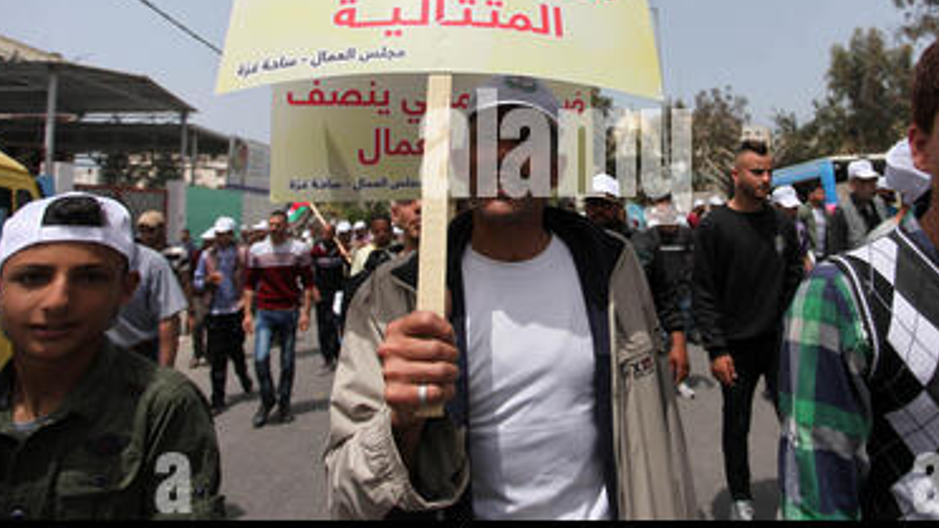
The beige jacket is approximately two feet in width.
Of the wooden stick holding sign at (435,205) and the white cap at (518,94), the more remote from the camera is the white cap.
The depth of the man holding placard at (508,362) is four feet.
